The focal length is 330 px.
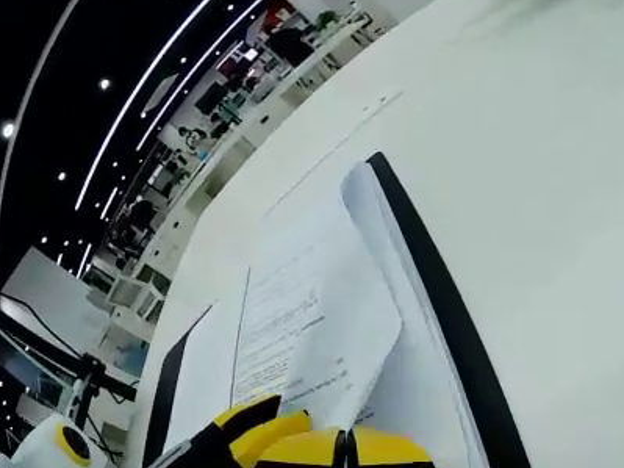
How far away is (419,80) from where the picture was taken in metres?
0.396

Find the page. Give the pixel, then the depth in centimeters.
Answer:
[293, 312], 25.9 centimeters

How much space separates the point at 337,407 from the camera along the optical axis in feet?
0.512

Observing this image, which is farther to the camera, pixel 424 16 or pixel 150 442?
pixel 424 16

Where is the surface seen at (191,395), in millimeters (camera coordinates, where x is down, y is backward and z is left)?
(181, -333, 145)

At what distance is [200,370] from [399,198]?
0.289 m

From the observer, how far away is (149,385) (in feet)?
1.701

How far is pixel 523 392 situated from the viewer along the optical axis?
10.2 cm

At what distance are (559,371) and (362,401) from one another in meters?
0.095

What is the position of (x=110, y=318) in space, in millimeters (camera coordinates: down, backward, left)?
(862, -3195, 2343)

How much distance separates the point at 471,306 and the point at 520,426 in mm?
67

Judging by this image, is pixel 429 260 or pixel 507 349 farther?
pixel 429 260

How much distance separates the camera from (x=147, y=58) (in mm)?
4125

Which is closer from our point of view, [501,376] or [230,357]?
[501,376]

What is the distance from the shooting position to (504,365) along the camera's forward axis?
0.116m

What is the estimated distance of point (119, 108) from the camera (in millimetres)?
4472

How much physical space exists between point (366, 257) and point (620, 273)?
0.163 meters

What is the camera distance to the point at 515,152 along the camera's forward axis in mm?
188
